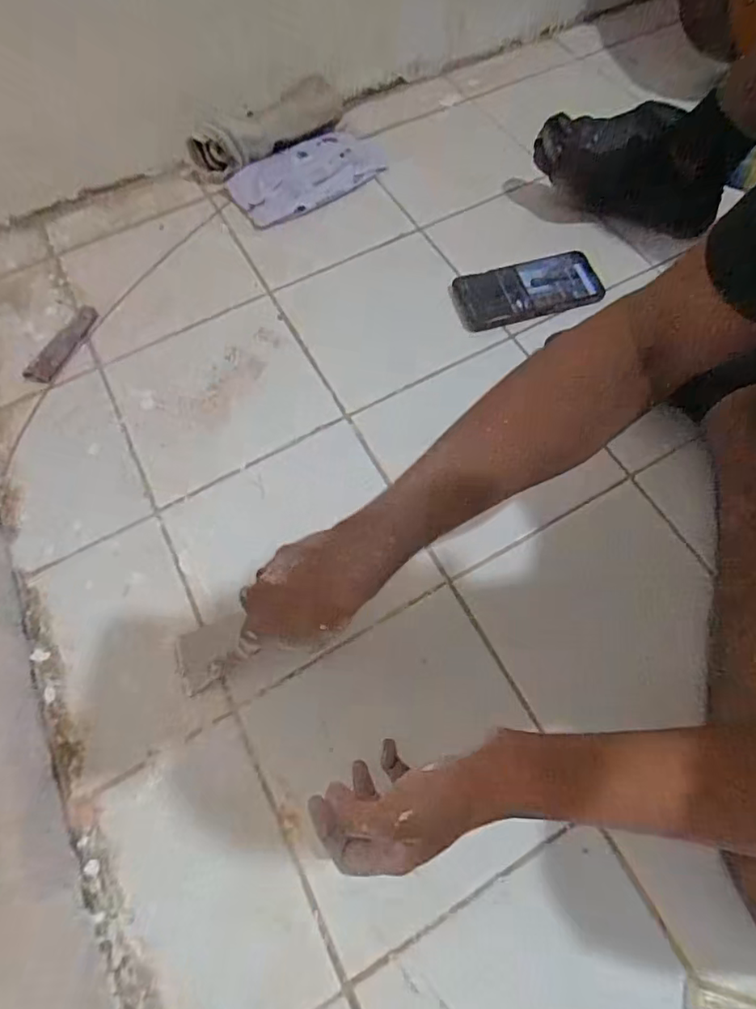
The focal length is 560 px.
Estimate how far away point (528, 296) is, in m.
0.609
